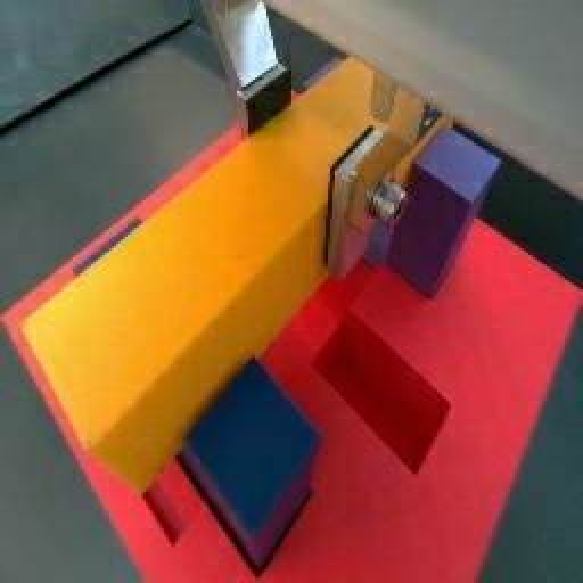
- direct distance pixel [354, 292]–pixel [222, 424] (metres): 0.12
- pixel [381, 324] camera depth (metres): 0.19
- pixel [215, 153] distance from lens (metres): 0.25
